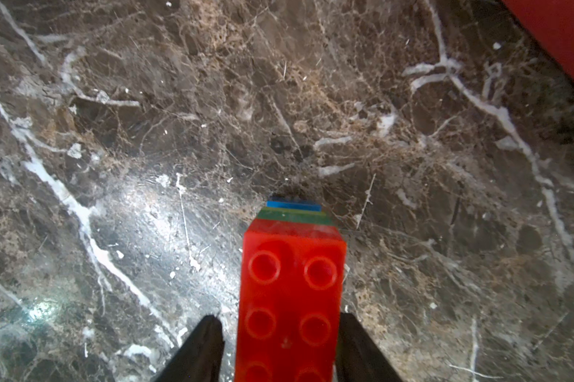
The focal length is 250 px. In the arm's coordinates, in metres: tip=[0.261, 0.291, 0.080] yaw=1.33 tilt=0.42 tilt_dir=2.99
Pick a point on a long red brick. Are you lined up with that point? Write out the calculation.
Long red brick: pixel (289, 348)
Where the gripper would land: (279, 327)
Offset right in the image ≈ 0.004 m
Offset up in the image ≈ 0.006 m, ignoring height (the point only appears below the landing spot because of the viewpoint)
Image right, in the arm's axes = (cos(yaw), sin(yaw)) = (cos(1.33), sin(1.33)) = (0.238, 0.971)
Image up, in the arm's axes = (-sin(yaw), cos(yaw)) = (-0.971, 0.238)
Move = offset right * image right + offset up * image up = 0.004 * (0.238, 0.971) + 0.006 * (-0.971, 0.238) = (-0.005, 0.005) m
New position = tip + move = (0.261, 0.291) + (-0.005, 0.005) = (0.256, 0.296) m
Distance to move = sqrt((-0.005)^2 + 0.005^2) = 0.007 m
Lined up (within 0.02 m)? 0.007 < 0.02, so yes
